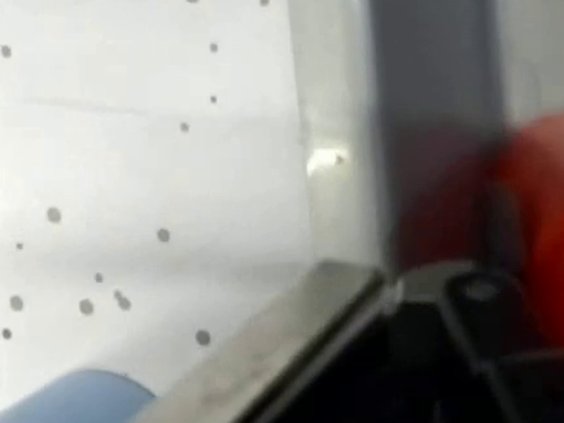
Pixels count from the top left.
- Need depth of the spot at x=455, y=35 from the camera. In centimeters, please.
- 19.2 centimeters
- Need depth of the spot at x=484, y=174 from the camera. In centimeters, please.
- 20.3 centimeters
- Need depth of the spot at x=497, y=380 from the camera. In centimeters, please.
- 9.8 centimeters
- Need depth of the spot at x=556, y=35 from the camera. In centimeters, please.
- 20.3 centimeters
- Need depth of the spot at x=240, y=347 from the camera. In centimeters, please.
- 11.7 centimeters
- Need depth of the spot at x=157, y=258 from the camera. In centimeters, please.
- 18.2 centimeters
